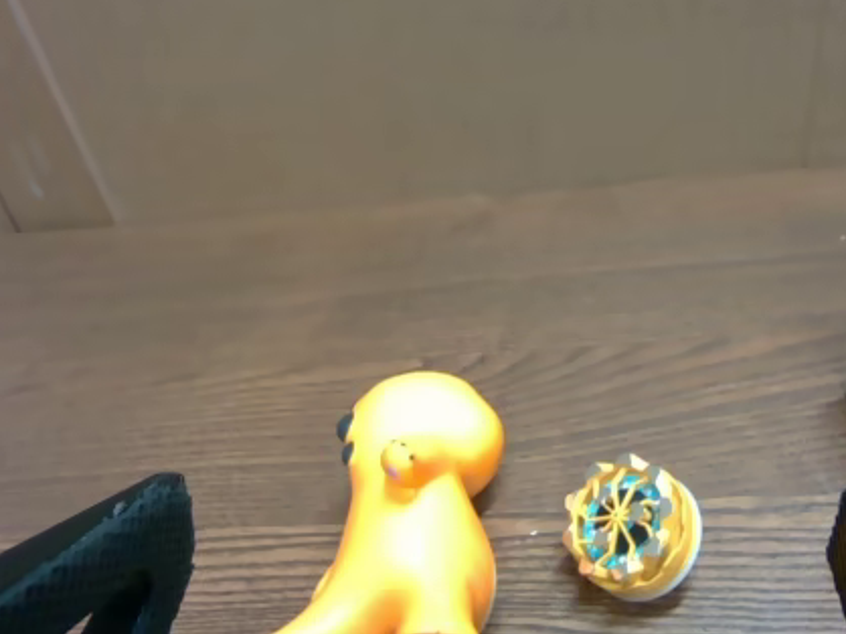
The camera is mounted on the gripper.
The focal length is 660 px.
### Left/right offset of the orange dinosaur toy seen at (407, 584) with respect to the end effector, in cm?
3.3 cm left

### What's the depth of the orange dinosaur toy seen at (407, 584) in this frame, in cm?
roughly 20.3 cm

### How far forward must the end effector still travel before its fingertips draw even with the small round gold toy seen at (632, 535), in cm?
roughly 10.7 cm

### Horizontal alignment with the small round gold toy seen at (632, 535) requires moving which way, left or right?
right

